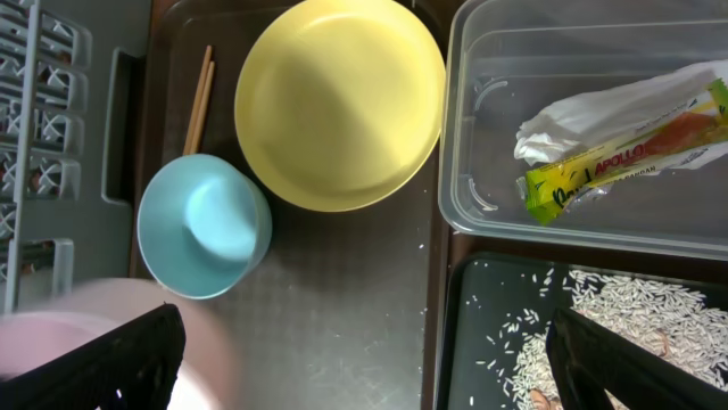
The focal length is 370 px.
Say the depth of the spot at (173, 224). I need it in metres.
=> About 0.345 metres.
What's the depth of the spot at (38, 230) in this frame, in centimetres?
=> Approximately 30.0 centimetres.
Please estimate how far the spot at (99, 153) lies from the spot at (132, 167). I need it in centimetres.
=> About 3.7 centimetres, straight-line.
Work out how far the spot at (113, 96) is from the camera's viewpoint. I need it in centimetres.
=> Depth: 35.4 centimetres.
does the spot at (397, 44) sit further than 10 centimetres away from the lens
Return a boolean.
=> True
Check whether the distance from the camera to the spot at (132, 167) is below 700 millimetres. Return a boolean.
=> True
